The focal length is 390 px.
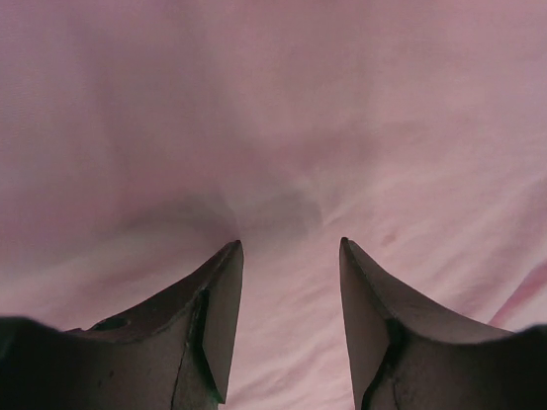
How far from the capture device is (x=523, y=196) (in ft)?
0.641

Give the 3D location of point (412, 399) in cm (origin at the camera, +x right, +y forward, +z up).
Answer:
(2.2, 6.0, -3.1)

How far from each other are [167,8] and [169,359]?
9.6cm

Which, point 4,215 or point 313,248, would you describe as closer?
point 4,215

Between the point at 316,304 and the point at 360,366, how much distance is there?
82 millimetres

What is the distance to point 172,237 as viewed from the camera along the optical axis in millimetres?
146

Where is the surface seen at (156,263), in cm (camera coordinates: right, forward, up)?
(-4.4, 14.9, -2.2)

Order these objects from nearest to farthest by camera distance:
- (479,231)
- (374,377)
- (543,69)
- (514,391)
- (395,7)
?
(514,391) < (374,377) < (395,7) < (543,69) < (479,231)

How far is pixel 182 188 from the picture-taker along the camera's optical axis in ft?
0.454

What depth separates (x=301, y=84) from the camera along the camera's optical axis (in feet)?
0.439

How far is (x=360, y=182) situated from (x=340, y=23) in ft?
0.204

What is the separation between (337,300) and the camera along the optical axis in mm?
188

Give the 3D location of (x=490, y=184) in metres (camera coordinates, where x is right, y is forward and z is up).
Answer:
(0.106, 0.184, 0.010)

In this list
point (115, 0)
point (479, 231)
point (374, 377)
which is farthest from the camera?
point (479, 231)

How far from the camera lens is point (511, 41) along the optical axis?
5.96 inches

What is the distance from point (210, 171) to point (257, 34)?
0.159 feet

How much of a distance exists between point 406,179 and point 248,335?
0.330ft

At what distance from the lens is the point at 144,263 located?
0.483ft

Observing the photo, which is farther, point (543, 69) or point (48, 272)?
point (543, 69)

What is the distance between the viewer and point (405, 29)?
135 millimetres

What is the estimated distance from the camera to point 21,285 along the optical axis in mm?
137

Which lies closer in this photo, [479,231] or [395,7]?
[395,7]
